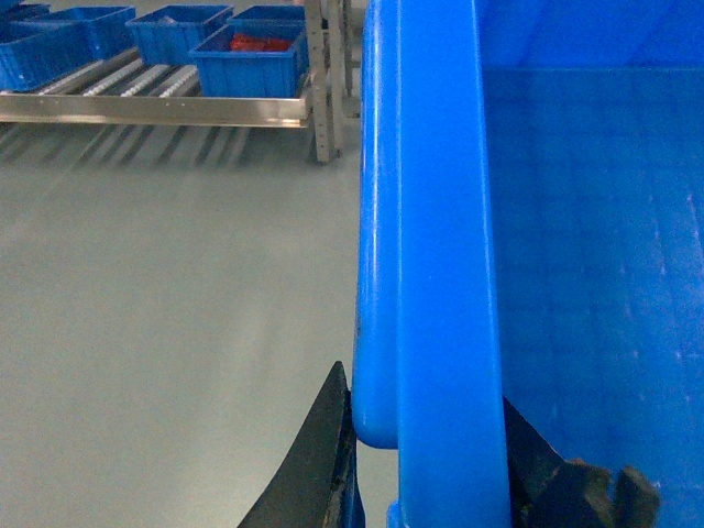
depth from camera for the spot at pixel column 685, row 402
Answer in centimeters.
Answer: Estimated at 21 centimeters.
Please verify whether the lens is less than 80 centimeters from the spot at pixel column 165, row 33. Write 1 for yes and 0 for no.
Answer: 0
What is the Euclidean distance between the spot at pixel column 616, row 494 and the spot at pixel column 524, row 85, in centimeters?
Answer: Best guess: 26 centimeters.
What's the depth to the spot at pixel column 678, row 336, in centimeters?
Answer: It's 22 centimeters away.
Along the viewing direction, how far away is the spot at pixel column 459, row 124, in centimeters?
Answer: Looks like 7 centimeters.
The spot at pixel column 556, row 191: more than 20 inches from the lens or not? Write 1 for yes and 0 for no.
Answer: 0
